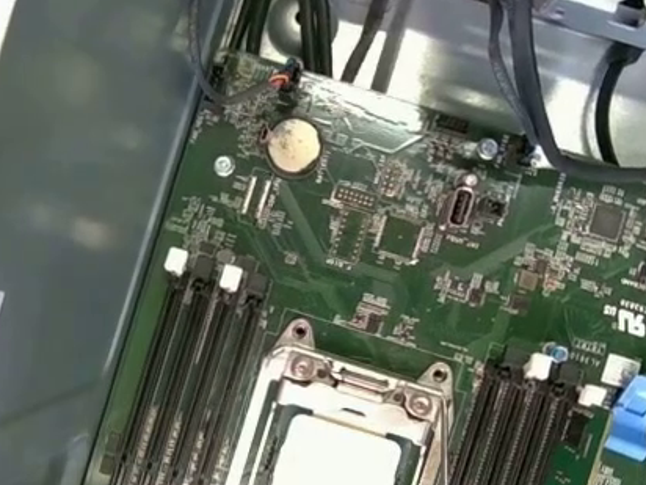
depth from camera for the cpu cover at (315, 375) Approx. 231mm.
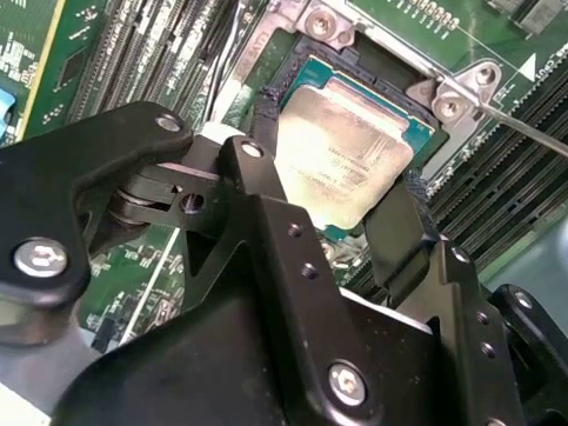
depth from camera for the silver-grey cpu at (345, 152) Approx. 143mm.
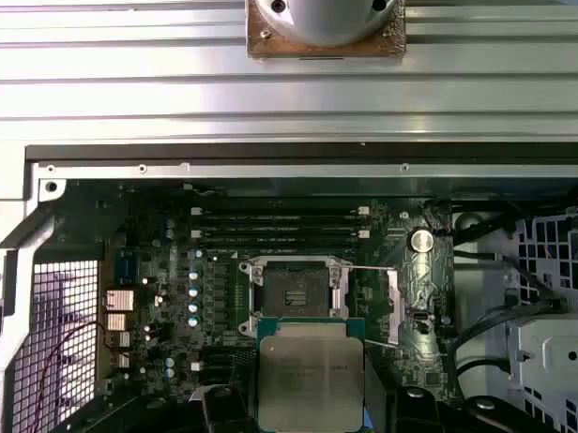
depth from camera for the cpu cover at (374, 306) Approx. 334mm.
